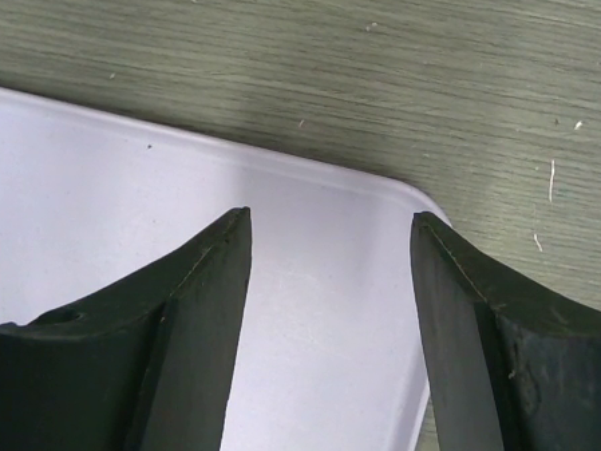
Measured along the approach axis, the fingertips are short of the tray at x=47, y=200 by 4.5 centimetres.
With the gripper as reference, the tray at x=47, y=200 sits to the left.
